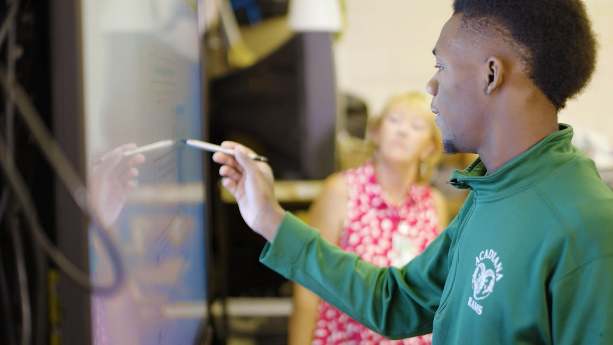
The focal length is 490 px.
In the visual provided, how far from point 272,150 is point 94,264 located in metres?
1.22

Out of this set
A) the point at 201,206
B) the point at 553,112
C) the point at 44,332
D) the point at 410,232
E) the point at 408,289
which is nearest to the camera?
the point at 44,332

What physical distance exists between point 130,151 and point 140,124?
0.22 ft

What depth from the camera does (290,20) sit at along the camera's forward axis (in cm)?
166

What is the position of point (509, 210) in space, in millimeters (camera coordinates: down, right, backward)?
(46, 244, -586)

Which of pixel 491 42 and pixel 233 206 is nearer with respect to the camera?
pixel 491 42

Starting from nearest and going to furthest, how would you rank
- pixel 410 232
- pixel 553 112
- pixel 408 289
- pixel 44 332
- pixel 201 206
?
pixel 44 332, pixel 553 112, pixel 408 289, pixel 201 206, pixel 410 232

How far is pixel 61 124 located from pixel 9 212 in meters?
0.06

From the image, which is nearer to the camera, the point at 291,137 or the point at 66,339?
the point at 66,339

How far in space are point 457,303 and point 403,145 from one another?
919 millimetres

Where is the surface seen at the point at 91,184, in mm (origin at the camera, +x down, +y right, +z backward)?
(9, -156, -353)

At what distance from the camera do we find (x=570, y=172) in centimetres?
56

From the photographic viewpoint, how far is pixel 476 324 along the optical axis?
1.89 feet

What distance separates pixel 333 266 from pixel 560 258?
40 centimetres

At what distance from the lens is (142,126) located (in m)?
0.56

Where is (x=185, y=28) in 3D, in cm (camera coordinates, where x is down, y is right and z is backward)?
(-26, -22, -87)

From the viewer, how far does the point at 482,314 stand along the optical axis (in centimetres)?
57

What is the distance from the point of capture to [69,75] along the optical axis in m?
0.32

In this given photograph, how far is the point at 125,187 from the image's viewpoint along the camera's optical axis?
1.55 ft

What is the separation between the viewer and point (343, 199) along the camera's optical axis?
148 centimetres

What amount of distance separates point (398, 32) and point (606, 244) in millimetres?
2299

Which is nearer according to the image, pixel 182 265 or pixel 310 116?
pixel 182 265

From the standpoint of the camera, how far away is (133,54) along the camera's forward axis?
0.53 m
